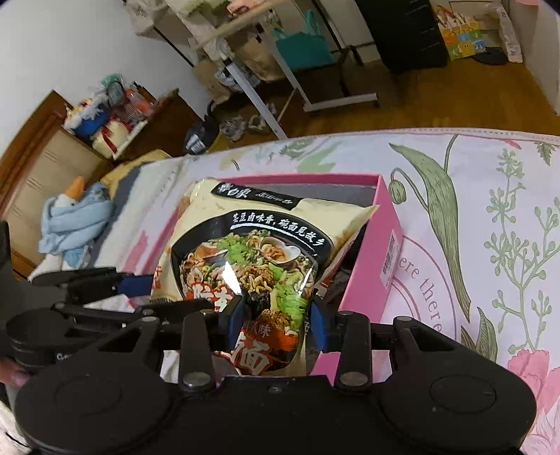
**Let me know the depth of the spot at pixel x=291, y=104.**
It's 116.8 cm away.

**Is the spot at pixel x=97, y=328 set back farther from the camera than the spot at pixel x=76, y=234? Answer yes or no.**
no

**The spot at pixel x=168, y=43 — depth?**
It's roughly 132.0 cm from the lens.

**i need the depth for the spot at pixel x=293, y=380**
About 5.6 cm.

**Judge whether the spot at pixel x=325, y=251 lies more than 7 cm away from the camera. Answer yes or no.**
yes

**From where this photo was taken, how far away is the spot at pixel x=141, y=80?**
I'd say 124.9 cm.

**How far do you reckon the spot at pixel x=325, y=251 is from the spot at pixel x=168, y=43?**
Looks like 185.1 cm.

